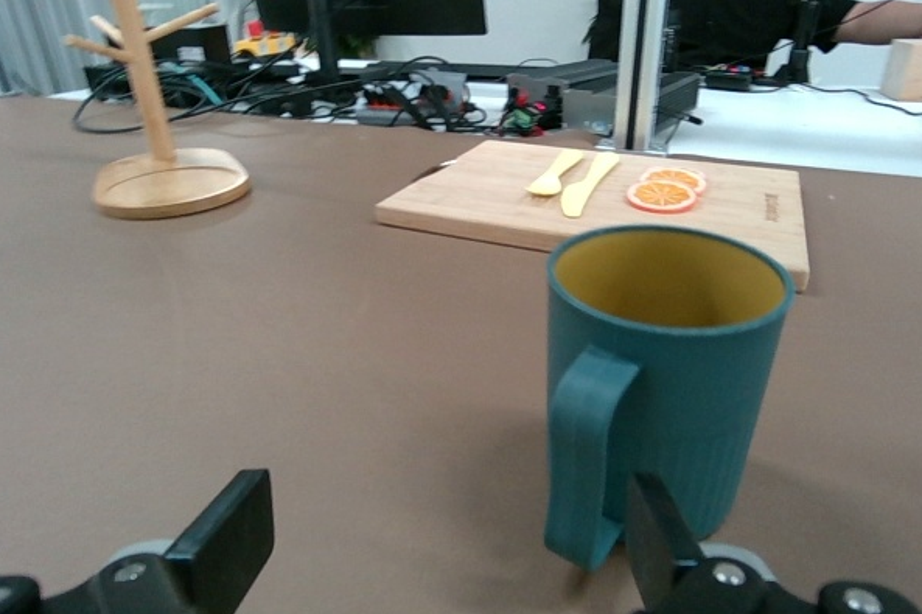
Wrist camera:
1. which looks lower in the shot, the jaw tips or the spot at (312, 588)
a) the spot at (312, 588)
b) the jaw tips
a
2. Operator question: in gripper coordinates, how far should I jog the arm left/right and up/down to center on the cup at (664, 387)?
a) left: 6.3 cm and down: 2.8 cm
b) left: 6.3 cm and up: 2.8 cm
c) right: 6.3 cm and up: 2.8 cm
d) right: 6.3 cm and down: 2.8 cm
c
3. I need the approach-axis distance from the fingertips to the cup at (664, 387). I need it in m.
0.019 m.
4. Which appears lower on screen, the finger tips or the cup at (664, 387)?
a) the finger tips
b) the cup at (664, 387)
a
